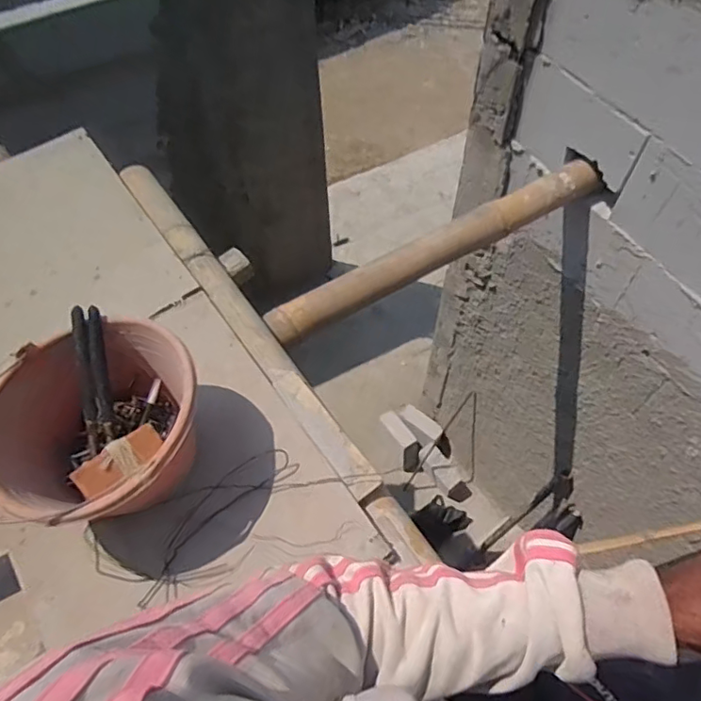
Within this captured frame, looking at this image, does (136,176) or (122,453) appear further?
(136,176)

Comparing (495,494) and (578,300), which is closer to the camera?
(578,300)

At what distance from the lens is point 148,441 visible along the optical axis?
68.8 cm

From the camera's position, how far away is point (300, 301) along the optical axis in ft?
3.258

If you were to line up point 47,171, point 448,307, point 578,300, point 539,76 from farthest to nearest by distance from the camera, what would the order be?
point 448,307, point 578,300, point 539,76, point 47,171

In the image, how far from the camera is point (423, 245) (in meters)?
1.043

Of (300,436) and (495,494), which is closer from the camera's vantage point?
(300,436)

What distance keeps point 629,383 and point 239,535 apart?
1016mm

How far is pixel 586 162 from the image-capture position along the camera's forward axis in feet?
3.693

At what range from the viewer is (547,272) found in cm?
139.1

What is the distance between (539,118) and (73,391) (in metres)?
1.043

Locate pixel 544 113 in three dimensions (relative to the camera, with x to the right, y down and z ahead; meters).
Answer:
(0.403, -0.493, 1.170)

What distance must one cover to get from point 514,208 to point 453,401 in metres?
1.293

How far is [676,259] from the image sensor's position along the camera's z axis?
3.448 ft

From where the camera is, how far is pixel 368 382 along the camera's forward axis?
2.750m

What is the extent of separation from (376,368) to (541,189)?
5.723 ft

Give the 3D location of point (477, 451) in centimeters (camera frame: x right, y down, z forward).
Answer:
(51.8, 41.4, 229.6)

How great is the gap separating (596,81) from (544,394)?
2.952ft

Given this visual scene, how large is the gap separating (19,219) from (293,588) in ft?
3.205

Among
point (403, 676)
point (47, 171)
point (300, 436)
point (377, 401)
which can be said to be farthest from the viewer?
point (377, 401)

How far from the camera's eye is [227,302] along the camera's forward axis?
0.909 meters

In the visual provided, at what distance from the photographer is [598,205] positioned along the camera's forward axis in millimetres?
1159

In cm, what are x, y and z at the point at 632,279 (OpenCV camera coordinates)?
(58.1, -14.6, 115.7)
